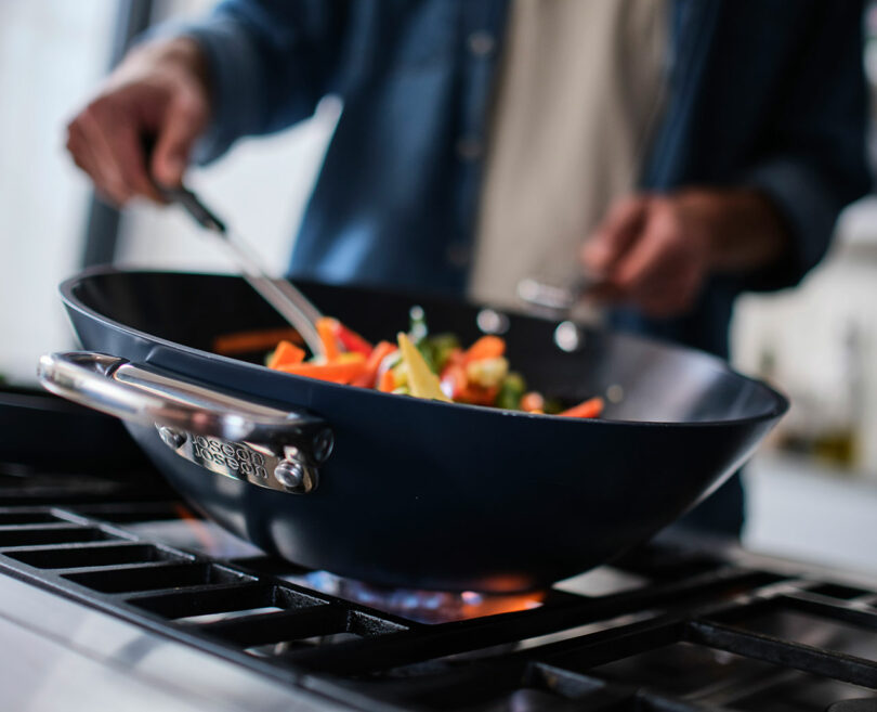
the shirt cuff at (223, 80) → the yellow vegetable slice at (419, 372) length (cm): 45.5
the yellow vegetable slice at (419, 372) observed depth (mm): 646
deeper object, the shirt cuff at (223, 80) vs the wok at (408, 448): shirt cuff
